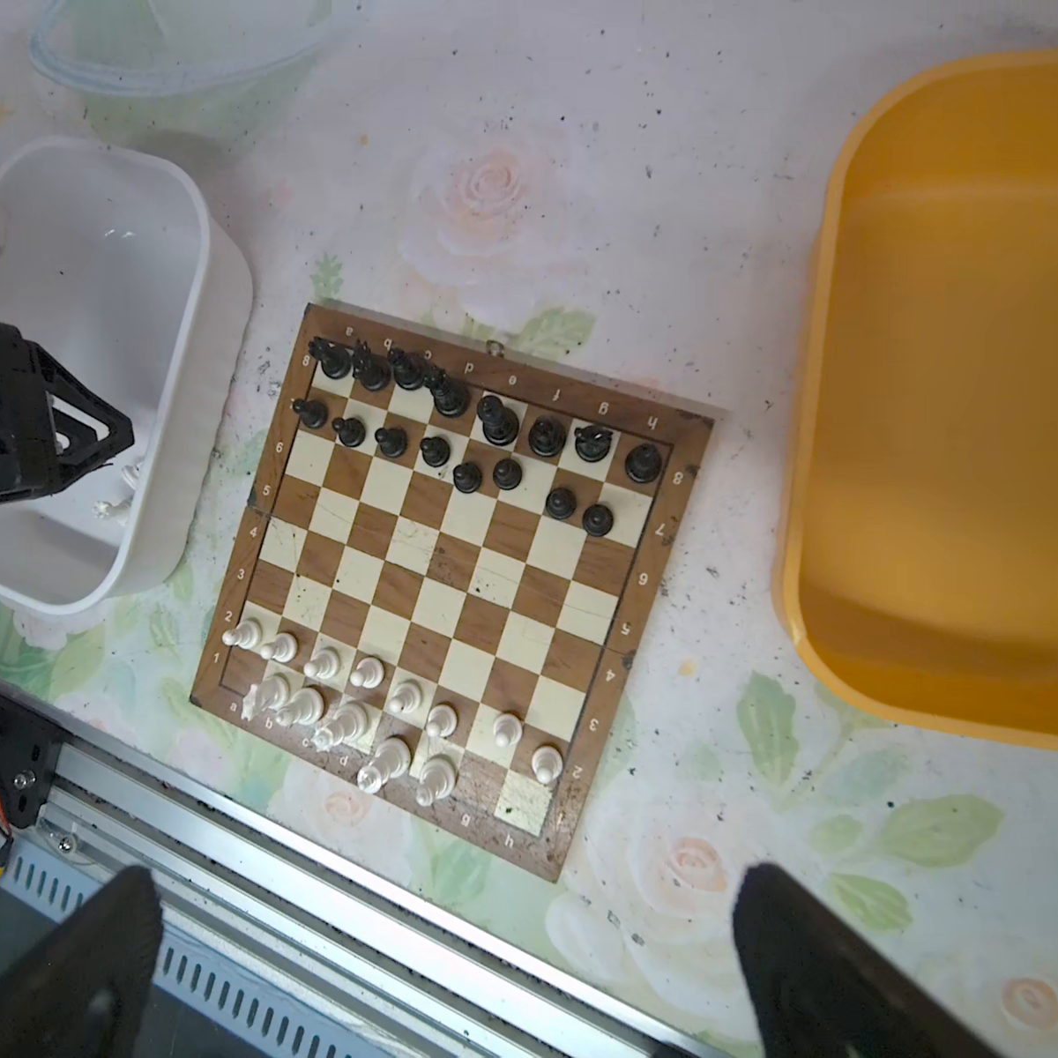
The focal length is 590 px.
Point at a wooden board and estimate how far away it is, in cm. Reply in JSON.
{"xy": [403, 570], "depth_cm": 33.6}
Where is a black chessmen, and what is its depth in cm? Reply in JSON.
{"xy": [315, 413], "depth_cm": 34.0}
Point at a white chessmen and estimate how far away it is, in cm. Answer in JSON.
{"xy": [385, 765], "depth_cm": 31.0}
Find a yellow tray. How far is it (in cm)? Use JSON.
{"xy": [1043, 556], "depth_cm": 27.4}
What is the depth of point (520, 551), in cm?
32.0
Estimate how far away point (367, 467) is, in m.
0.343
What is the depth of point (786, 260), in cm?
30.5
